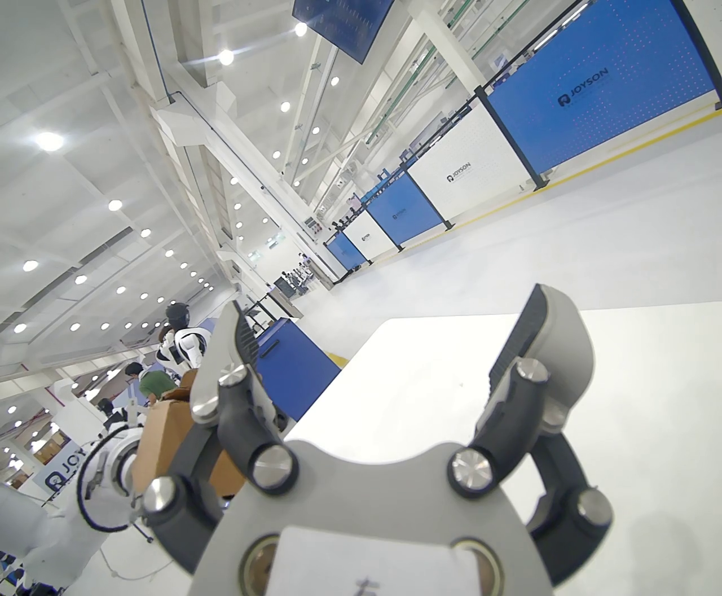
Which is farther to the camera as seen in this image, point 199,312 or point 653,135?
point 199,312

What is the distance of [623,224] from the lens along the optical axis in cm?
156.1

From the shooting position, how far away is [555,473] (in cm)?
7.1

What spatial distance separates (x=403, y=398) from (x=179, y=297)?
7.441 meters

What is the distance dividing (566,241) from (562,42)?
5.229ft

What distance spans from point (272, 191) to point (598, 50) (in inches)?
148.35

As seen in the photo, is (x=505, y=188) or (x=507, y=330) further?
(x=505, y=188)

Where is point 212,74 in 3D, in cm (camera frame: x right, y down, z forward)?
(-181.3, -243.8, 294.5)

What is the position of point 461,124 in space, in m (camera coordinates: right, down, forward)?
(1.031, -1.802, 2.990)

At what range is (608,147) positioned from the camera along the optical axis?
2312 mm

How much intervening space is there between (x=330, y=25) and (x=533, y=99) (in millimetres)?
2286

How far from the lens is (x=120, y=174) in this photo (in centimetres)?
368.9

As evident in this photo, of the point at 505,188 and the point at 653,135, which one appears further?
the point at 505,188

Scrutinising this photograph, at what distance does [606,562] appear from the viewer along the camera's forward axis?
20.7 cm

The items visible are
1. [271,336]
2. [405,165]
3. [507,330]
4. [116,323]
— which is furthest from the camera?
[116,323]

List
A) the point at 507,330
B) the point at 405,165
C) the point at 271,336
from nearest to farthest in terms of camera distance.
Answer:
the point at 507,330
the point at 271,336
the point at 405,165

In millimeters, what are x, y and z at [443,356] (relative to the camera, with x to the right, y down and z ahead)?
(170, 159, 609)

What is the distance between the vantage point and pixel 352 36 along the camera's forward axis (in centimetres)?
277.9

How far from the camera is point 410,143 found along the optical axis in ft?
15.832

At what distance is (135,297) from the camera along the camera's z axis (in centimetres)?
594.8

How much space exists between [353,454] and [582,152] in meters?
3.196

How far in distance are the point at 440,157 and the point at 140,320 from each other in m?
7.177

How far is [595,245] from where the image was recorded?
1.602 meters
